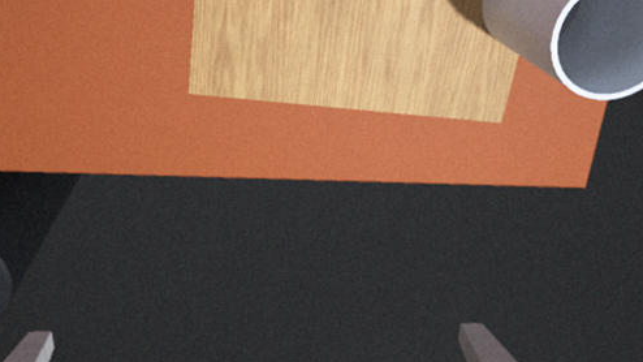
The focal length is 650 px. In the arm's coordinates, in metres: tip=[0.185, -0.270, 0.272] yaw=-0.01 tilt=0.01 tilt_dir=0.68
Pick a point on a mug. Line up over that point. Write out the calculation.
Mug: at (596, 29)
Spot straight below the gripper: (250, 8)
Gap right in the image ~ 0.230 m
Gap up in the image ~ -0.010 m
Image right, in the arm's axes = (cos(yaw), sin(yaw)) = (cos(-0.01), sin(-0.01)) = (1.000, -0.010)
Image up, in the arm's axes = (-sin(yaw), cos(yaw)) = (0.010, 1.000)
Move = gap right * image right + gap up * image up = 0.230 * (1.000, -0.010) + (-0.010) * (0.010, 1.000) = (0.230, -0.012) m
New position = tip + move = (0.185, -0.270) + (0.230, -0.012) = (0.415, -0.282) m
Distance to move = sqrt(0.230**2 + (-0.012)**2) = 0.230 m
Already lined up (within 0.02 m)? 0.230 >= 0.02, so no
